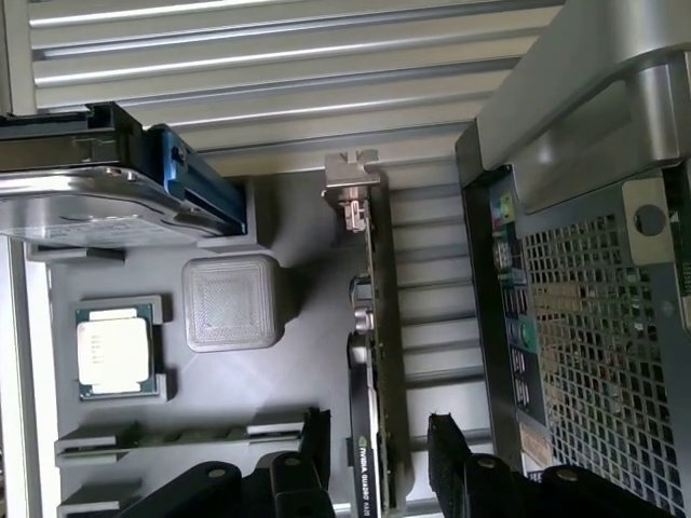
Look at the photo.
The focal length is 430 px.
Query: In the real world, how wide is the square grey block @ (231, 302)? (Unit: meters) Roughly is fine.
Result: 0.03 m or so.
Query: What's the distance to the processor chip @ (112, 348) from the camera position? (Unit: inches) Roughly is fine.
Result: That's 10 in.
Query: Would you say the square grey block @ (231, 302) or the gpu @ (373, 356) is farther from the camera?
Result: the gpu
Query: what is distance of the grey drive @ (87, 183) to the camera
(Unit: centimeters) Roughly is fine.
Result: About 13 cm.
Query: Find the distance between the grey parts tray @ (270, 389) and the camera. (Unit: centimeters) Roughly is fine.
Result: It's about 26 cm away.
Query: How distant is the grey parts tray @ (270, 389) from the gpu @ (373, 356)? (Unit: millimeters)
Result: About 101 mm apart.
